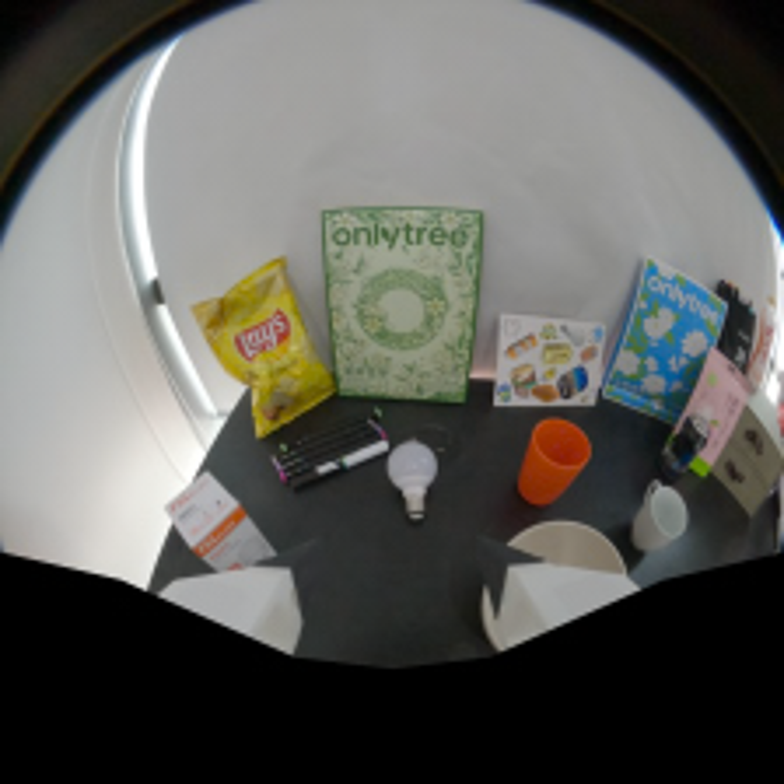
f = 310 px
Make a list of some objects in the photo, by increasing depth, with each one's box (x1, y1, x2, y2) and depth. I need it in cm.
- white orange box: [164, 472, 276, 570]; 19.6 cm
- white bowl: [480, 522, 626, 651]; 24.1 cm
- white light bulb: [388, 441, 438, 518]; 32.1 cm
- orange plastic cup: [518, 420, 592, 508]; 34.1 cm
- green onlytree box: [322, 206, 483, 402]; 38.3 cm
- yellow chip bag: [192, 256, 336, 438]; 39.4 cm

